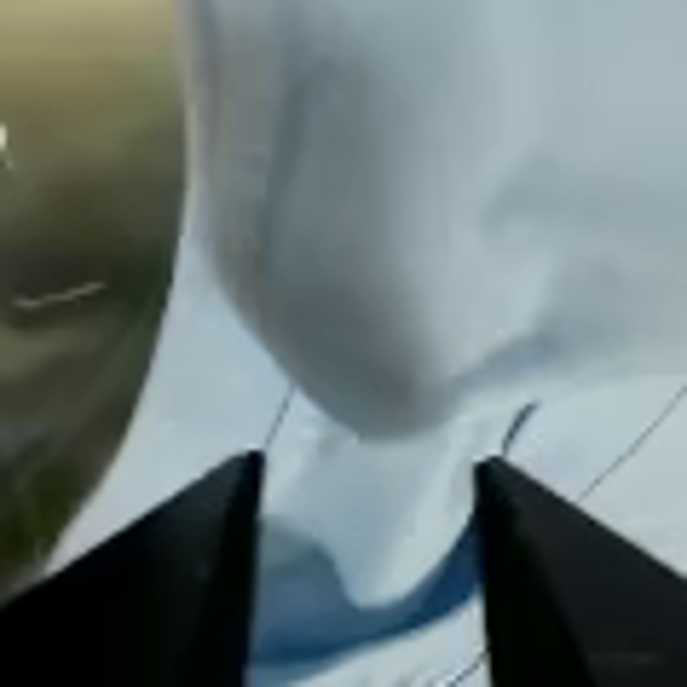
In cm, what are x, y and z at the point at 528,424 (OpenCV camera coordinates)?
(3.2, 1.4, 24.4)

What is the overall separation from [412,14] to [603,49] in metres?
0.03

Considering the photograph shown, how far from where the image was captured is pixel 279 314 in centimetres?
20.5

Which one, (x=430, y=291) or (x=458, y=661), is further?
(x=458, y=661)

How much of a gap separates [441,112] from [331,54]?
20 millimetres

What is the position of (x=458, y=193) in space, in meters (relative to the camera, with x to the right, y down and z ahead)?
(0.017, -0.022, 0.199)

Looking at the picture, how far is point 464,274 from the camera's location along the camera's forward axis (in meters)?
0.21

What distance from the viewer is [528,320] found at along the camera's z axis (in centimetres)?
22.4

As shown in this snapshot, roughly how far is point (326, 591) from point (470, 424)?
4.6 cm

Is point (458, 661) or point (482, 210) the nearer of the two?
point (482, 210)

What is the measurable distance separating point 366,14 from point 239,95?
19 millimetres

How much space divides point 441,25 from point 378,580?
0.12 meters

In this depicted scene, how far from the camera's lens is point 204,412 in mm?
215

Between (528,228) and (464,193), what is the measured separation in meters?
0.01

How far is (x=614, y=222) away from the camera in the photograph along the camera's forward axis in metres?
0.21

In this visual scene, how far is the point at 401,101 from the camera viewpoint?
184 millimetres

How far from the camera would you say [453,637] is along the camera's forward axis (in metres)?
0.28

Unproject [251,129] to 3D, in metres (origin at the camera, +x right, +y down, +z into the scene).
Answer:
(-0.012, -0.028, 0.179)

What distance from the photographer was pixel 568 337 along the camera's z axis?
0.23 meters

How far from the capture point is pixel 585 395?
0.796 feet
